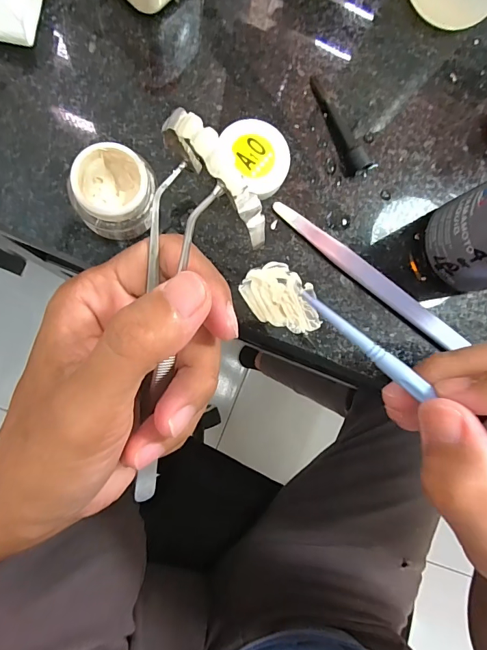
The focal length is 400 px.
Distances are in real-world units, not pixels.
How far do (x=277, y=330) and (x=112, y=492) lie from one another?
0.10m

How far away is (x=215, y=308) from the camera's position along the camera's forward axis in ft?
0.45

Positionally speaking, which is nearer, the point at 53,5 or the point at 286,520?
the point at 53,5

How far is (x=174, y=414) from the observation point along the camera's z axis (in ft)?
0.44

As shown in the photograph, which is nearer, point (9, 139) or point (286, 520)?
point (9, 139)

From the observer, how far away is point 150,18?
0.17 meters

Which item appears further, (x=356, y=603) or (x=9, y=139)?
(x=356, y=603)

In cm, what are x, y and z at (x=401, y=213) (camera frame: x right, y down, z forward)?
(7.4, -5.2, 18.5)

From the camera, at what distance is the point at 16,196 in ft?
0.53

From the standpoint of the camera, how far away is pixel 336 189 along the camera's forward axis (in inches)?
7.17

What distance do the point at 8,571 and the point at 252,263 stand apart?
18.5 centimetres

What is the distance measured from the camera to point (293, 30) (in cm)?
18.2

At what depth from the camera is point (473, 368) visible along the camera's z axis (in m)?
0.13

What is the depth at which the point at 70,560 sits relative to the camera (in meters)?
0.21

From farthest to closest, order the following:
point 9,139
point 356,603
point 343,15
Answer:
point 356,603 → point 343,15 → point 9,139

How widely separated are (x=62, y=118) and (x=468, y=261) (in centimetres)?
17.7

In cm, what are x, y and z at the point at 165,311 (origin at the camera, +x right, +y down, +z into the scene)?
(-2.3, -0.4, 11.9)

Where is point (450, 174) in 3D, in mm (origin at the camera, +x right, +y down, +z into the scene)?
(100, -72, 191)

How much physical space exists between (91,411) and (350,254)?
12.5cm

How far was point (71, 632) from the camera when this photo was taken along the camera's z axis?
174 millimetres

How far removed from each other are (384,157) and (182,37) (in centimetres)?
10.6

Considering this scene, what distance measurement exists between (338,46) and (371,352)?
0.15m

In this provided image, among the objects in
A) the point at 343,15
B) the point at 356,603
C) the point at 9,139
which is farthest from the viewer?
the point at 356,603
